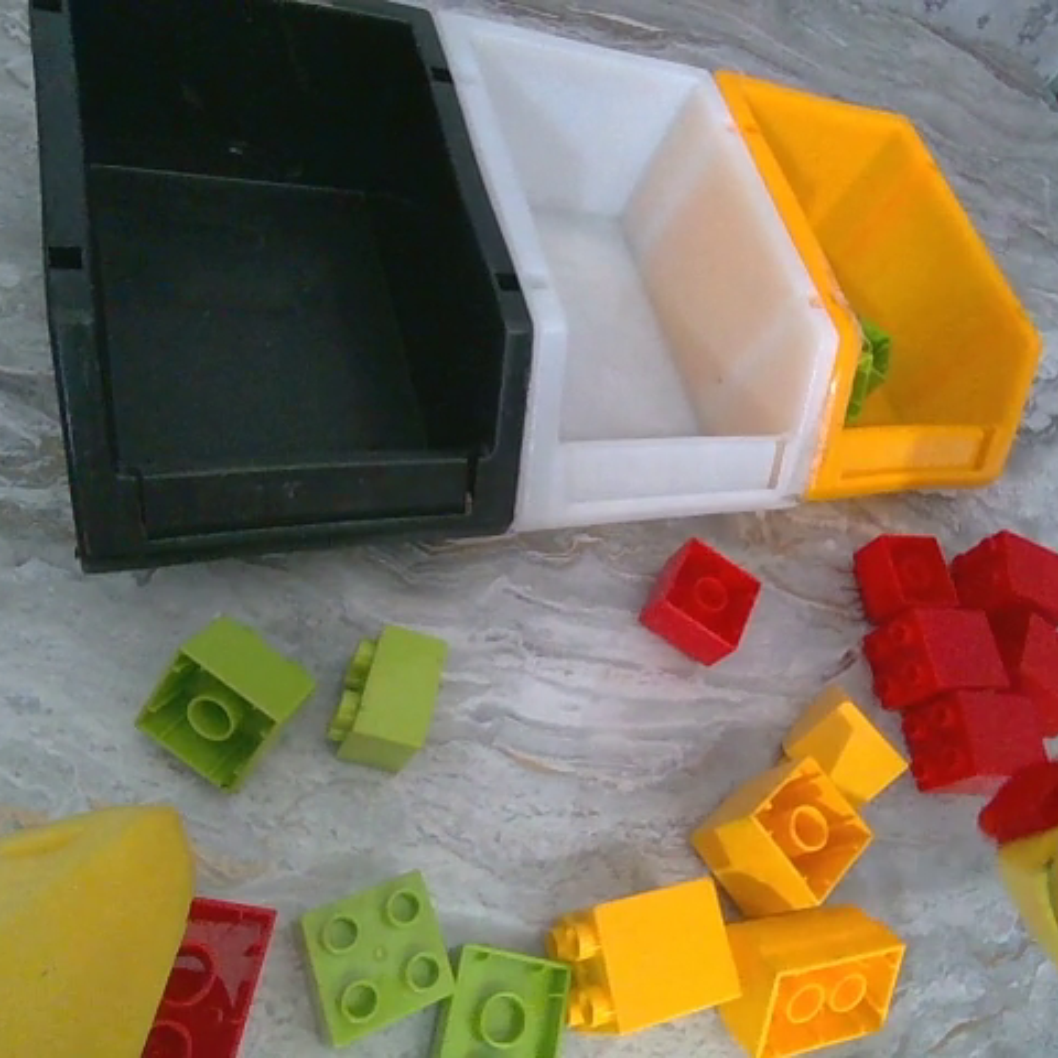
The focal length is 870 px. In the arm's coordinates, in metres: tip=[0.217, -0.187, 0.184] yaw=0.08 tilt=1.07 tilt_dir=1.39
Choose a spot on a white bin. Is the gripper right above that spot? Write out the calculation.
White bin: at (642, 287)
Where the gripper would land: (357, 973)
Error right in the picture ≈ 0.085 m
Error up in the picture ≈ 0.287 m
Picture right, in the arm's axes = (cos(yaw), sin(yaw)) = (cos(0.08), sin(0.08)) = (0.997, 0.080)
Picture up, in the arm's axes = (-sin(yaw), cos(yaw)) = (-0.080, 0.997)
Move = error right * picture right + error up * picture up = 0.085 * (0.997, 0.080) + 0.287 * (-0.080, 0.997) = (0.062, 0.293) m
New position = tip + move = (0.217, -0.187) + (0.062, 0.293) = (0.279, 0.106) m
Distance to move = sqrt(0.062^2 + 0.293^2) = 0.299 m
Lined up (within 0.02 m)? 0.299 >= 0.02, so no
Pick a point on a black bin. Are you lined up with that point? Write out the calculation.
Black bin: at (267, 287)
Where the gripper would land: (357, 973)
Error right in the picture ≈ -0.066 m
Error up in the picture ≈ 0.221 m
Picture right, in the arm's axes = (cos(yaw), sin(yaw)) = (cos(0.08), sin(0.08)) = (0.997, 0.080)
Picture up, in the arm's axes = (-sin(yaw), cos(yaw)) = (-0.080, 0.997)
Move = error right * picture right + error up * picture up = -0.066 * (0.997, 0.080) + 0.221 * (-0.080, 0.997) = (-0.083, 0.215) m
New position = tip + move = (0.217, -0.187) + (-0.083, 0.215) = (0.134, 0.028) m
Distance to move = sqrt((-0.083)^2 + 0.215^2) = 0.230 m
Lined up (within 0.02 m)? 0.230 >= 0.02, so no
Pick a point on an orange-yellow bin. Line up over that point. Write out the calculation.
Orange-yellow bin: at (918, 309)
Where the gripper would land: (357, 973)
Error right in the picture ≈ 0.217 m
Error up in the picture ≈ 0.298 m
Picture right, in the arm's axes = (cos(yaw), sin(yaw)) = (cos(0.08), sin(0.08)) = (0.997, 0.080)
Picture up, in the arm's axes = (-sin(yaw), cos(yaw)) = (-0.080, 0.997)
Move = error right * picture right + error up * picture up = 0.217 * (0.997, 0.080) + 0.298 * (-0.080, 0.997) = (0.193, 0.314) m
New position = tip + move = (0.217, -0.187) + (0.193, 0.314) = (0.410, 0.127) m
Distance to move = sqrt(0.193^2 + 0.314^2) = 0.369 m
Already lined up (within 0.02 m)? 0.369 >= 0.02, so no
